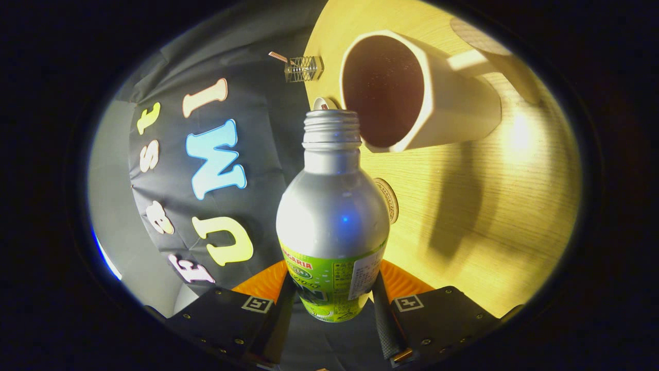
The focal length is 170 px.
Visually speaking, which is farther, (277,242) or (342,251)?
(277,242)

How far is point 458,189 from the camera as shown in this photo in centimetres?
16.9

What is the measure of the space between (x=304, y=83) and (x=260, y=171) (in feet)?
1.767

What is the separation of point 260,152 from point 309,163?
69.7cm

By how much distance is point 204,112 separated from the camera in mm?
557

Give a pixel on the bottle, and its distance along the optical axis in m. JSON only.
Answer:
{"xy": [332, 216], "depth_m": 0.073}

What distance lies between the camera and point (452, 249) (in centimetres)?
19.6

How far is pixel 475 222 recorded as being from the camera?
154 millimetres

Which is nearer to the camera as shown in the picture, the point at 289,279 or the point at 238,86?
the point at 289,279

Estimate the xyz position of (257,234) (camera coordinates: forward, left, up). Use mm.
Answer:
(727, 369, -233)

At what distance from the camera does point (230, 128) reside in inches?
24.43

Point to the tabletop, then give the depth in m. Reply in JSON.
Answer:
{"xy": [479, 206], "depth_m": 0.144}

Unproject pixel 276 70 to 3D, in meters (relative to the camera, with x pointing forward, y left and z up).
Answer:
(0.601, 0.299, 0.714)

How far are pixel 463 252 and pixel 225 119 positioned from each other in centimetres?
95.7

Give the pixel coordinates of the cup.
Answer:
(417, 98)

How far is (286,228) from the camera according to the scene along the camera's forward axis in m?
0.080

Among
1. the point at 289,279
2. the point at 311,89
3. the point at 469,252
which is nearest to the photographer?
the point at 289,279

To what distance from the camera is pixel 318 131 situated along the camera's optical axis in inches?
2.92

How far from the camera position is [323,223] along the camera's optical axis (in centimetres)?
7.3
